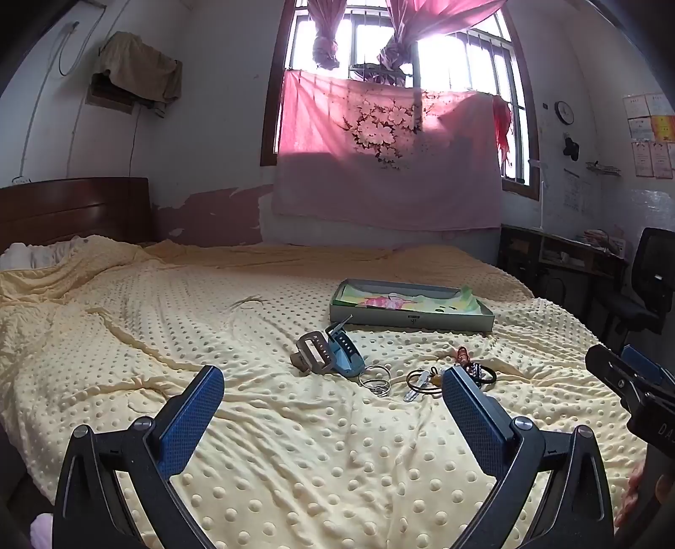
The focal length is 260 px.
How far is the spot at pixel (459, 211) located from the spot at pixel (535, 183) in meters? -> 0.672 meters
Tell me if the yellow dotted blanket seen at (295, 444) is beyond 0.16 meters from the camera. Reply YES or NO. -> YES
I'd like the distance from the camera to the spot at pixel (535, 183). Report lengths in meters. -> 1.206 meters
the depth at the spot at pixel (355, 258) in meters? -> 1.329 meters
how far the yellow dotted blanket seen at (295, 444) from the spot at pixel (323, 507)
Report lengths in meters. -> 0.075 meters
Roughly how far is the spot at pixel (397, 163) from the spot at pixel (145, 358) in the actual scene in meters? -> 1.427 meters
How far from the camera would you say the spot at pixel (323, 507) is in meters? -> 0.151 meters
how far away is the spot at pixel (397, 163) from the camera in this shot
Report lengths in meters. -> 1.282 meters
